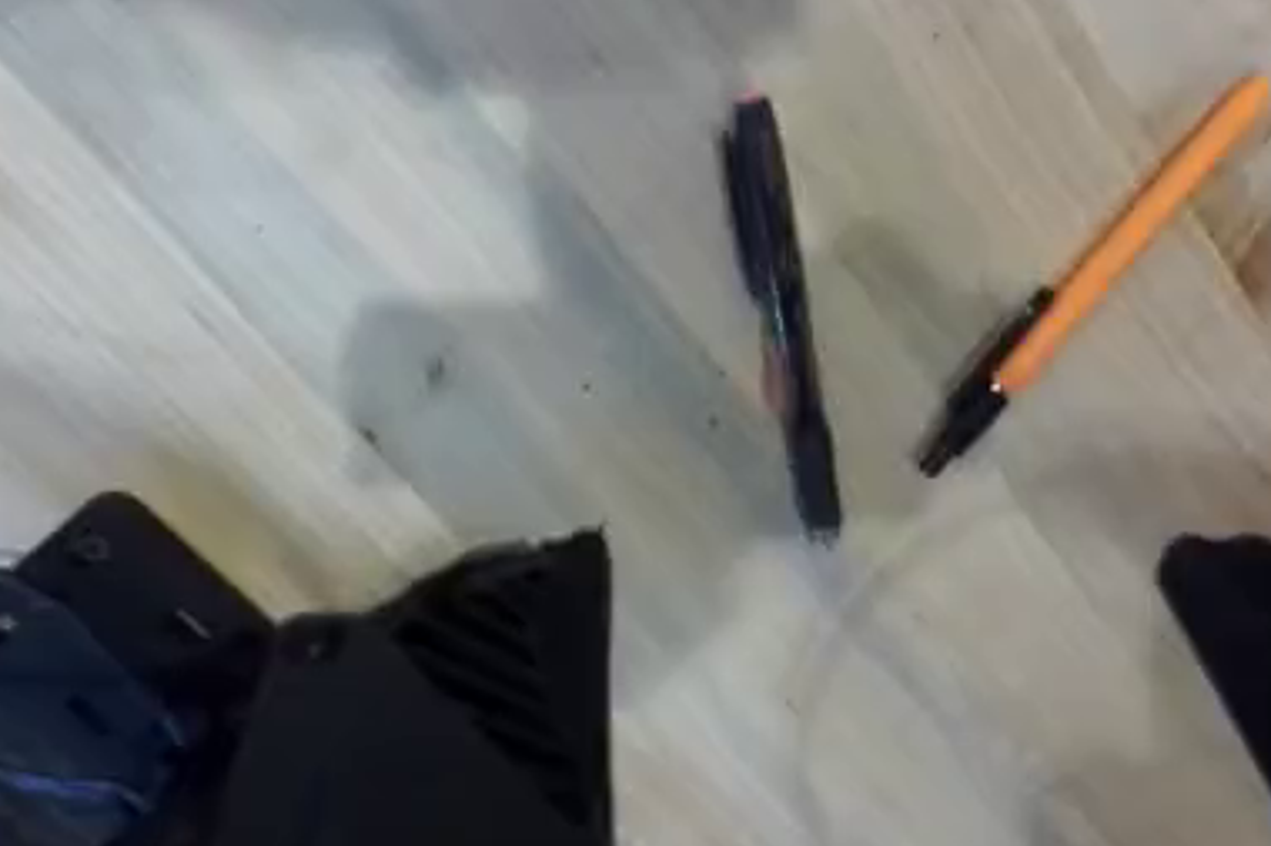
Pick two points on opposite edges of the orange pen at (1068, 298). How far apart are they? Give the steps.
Physical span ≈ 14.2 cm
Edge pixels: (920, 455), (1270, 86)
Apparent span = √((1270 - 920)² + (455 - 86)²) = 509 px
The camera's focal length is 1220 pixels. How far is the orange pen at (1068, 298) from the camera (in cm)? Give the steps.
Distance from the camera = focal length × physical span / apparent span = 1220 × 14.2 / 509 = 34.0 cm
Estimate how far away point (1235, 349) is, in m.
0.38
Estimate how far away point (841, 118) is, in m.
0.34
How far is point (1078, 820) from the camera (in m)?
0.43
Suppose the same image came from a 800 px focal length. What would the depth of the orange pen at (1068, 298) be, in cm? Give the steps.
Distance from the camera = focal length × physical span / apparent span = 800 × 14.2 / 509 = 22.3 cm
